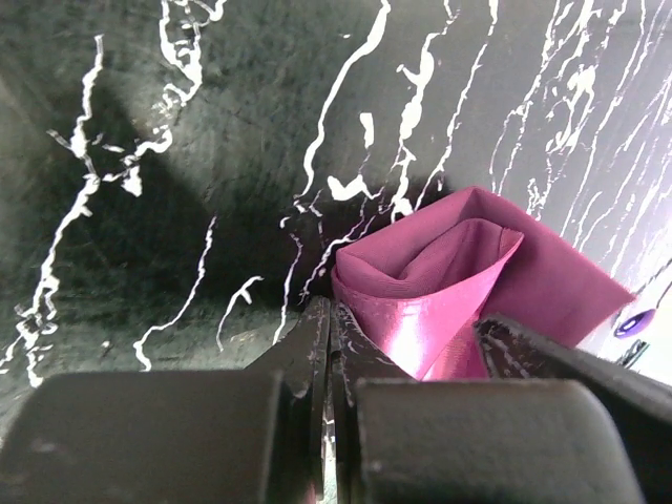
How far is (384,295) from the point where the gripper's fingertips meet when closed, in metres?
0.022

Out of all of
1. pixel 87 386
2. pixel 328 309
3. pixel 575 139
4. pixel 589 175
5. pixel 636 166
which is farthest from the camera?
pixel 636 166

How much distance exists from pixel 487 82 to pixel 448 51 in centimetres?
2.7

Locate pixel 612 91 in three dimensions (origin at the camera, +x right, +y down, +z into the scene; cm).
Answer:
(15.3, -9.1, 22.6)

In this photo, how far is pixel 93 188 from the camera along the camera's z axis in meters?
0.094

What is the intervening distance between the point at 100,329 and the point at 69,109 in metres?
0.055

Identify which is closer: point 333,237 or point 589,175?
point 333,237

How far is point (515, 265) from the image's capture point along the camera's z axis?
0.165 meters

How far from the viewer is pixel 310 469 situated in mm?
64

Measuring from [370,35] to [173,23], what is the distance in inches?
2.24

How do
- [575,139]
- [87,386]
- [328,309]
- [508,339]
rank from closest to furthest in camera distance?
[87,386] → [328,309] → [508,339] → [575,139]

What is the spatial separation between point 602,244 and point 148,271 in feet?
1.066

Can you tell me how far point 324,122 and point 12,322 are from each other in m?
0.096

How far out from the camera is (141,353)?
11.7cm

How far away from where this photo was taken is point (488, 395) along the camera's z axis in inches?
1.30

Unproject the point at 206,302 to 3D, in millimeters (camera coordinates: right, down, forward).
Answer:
(-40, 14, 123)

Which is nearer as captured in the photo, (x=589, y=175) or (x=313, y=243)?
(x=313, y=243)

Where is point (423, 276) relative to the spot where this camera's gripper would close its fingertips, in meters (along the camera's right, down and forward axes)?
(0.034, -0.012, 0.002)

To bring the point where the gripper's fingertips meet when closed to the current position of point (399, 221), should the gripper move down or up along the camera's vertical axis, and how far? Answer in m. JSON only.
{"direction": "up", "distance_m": 0.033}

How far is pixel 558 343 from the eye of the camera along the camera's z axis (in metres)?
0.153

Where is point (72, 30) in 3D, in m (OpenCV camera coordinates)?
(-0.053, -0.045, 0.081)

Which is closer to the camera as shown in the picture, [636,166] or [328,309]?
[328,309]

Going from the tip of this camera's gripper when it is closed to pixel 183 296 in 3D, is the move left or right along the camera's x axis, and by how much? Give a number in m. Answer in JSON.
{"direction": "left", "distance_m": 0.043}

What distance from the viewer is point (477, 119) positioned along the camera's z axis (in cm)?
16.5

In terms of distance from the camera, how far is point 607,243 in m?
0.317

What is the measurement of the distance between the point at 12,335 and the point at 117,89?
0.204 ft

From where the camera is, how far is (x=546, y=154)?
209 millimetres
